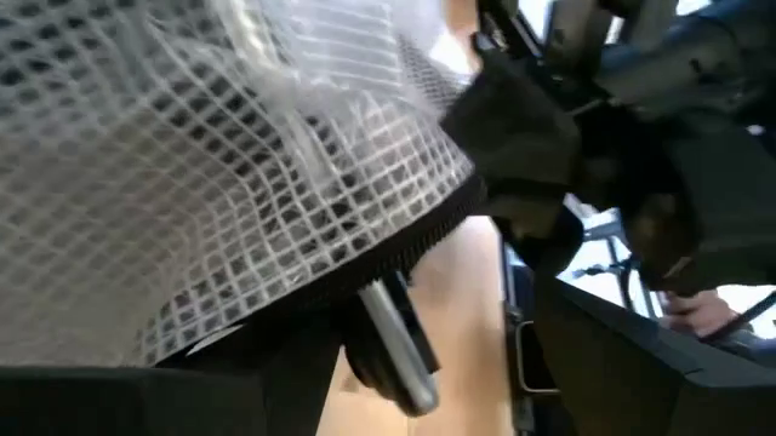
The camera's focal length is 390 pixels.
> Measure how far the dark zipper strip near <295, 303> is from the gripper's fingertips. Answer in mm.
46 mm.
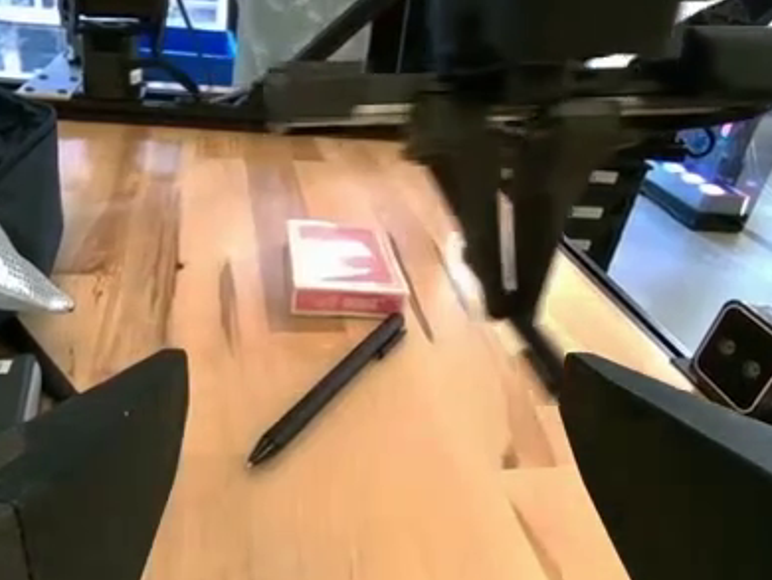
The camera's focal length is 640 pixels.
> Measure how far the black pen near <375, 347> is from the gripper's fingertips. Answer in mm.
231 mm.
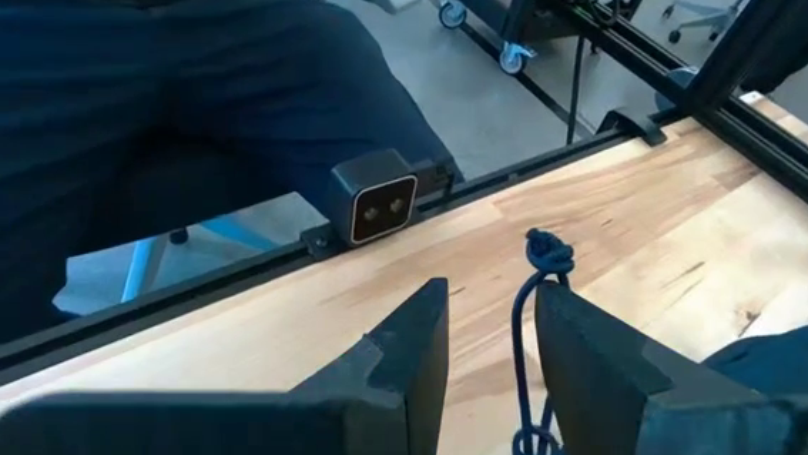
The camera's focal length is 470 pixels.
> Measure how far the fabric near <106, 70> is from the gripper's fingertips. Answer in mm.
404 mm.
